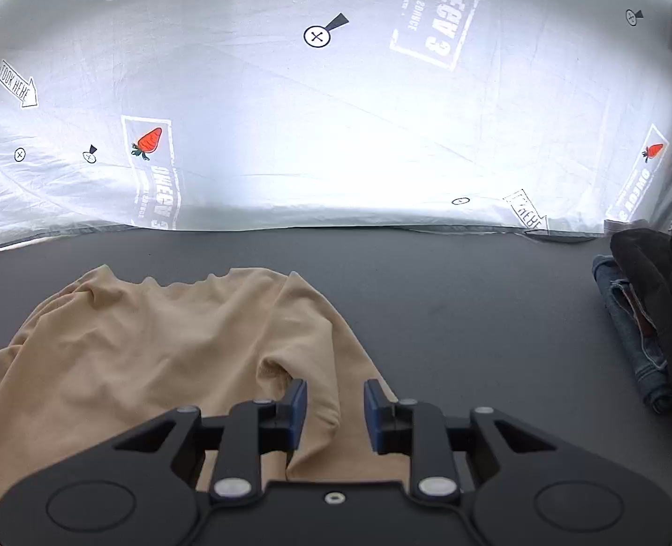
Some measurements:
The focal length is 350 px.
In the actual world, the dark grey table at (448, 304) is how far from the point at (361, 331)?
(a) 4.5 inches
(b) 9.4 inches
a

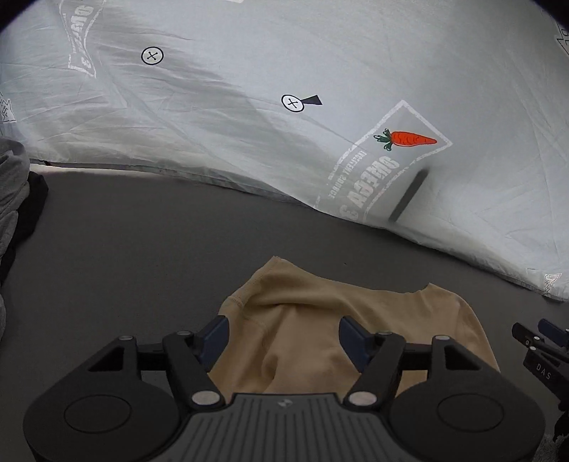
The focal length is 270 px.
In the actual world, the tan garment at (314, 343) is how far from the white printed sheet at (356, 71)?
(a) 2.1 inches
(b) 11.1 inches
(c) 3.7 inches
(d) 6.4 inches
b

